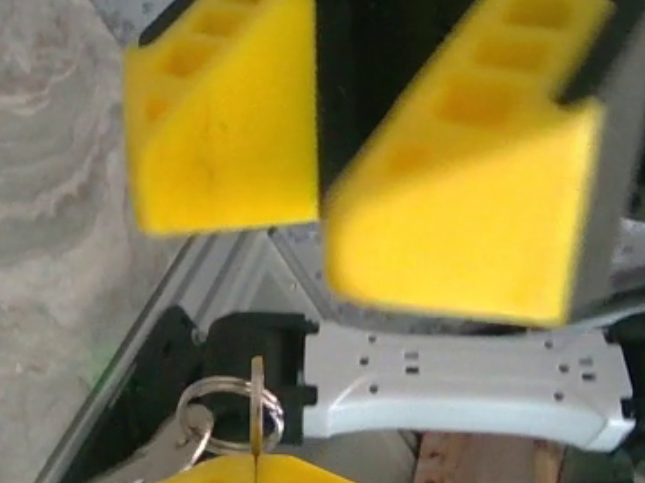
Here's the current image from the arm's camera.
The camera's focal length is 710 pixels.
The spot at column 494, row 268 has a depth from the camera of 101 millimeters.
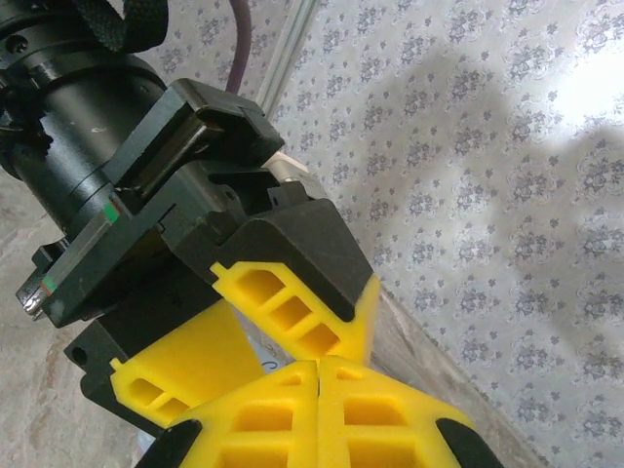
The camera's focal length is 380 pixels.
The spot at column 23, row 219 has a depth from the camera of 488 millimeters.
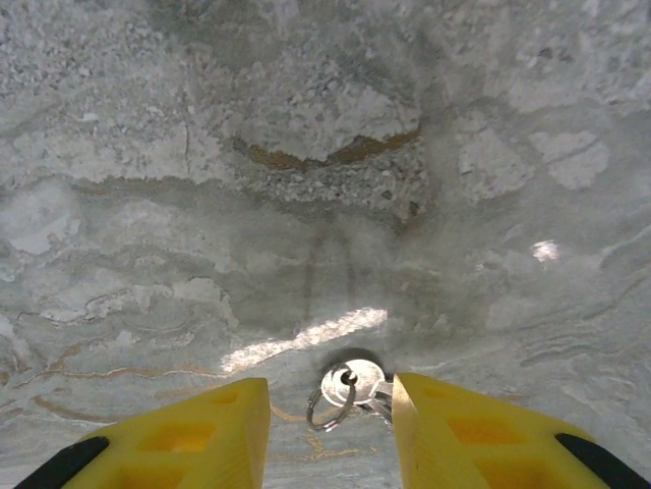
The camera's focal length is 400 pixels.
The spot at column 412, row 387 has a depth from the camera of 82 millimeters.
